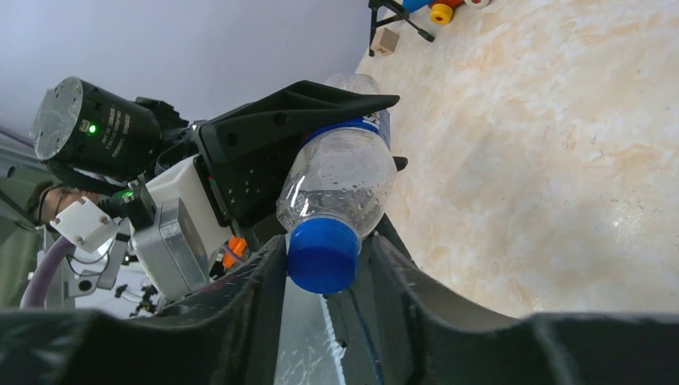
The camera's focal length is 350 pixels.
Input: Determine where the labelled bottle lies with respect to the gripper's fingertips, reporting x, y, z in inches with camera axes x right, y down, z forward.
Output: 0.2, -1.2, 1.0
